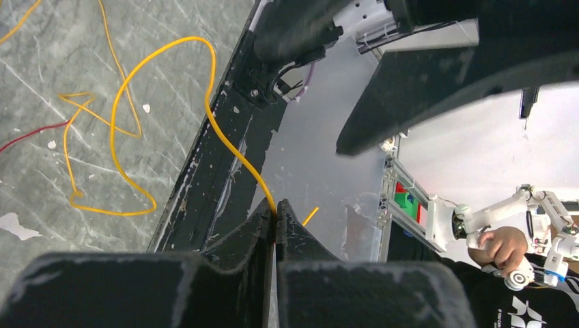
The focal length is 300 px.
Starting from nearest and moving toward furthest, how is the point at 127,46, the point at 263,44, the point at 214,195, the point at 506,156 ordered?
the point at 127,46 → the point at 214,195 → the point at 263,44 → the point at 506,156

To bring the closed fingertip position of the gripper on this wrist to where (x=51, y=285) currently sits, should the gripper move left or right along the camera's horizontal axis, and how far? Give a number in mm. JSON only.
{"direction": "left", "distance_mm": 20}

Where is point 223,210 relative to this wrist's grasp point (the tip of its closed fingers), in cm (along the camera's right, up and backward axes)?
(-8.8, -4.7, -27.5)

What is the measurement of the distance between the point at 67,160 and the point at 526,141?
5.569ft

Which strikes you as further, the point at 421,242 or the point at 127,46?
the point at 421,242

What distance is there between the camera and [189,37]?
16.48 inches

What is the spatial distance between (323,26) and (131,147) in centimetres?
29.1

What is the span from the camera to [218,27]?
457 millimetres

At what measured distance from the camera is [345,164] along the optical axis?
2.174ft

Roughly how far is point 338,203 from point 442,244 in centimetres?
49.9

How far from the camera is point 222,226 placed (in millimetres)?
420

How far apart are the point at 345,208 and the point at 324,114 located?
0.683ft

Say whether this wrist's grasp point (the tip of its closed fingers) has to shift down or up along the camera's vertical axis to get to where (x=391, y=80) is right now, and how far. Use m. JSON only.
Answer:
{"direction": "up", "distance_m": 0.065}

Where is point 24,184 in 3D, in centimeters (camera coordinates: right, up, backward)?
(-25.2, -1.8, -27.8)

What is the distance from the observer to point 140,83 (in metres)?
0.36

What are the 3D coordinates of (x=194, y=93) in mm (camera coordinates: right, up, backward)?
(-134, 101, -416)

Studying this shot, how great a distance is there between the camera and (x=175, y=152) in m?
0.39

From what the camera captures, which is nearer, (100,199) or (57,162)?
(57,162)

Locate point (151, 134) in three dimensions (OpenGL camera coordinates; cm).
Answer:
(-17.1, 4.0, -36.8)

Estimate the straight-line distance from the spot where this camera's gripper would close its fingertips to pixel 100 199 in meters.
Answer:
0.27

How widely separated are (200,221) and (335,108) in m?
0.40

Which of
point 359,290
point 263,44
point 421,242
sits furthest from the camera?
point 421,242

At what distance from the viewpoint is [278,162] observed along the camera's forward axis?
0.51 meters

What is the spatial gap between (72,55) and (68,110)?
0.201ft

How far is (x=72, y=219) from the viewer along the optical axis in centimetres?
30.2

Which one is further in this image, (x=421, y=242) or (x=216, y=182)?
(x=421, y=242)

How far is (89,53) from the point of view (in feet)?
1.07
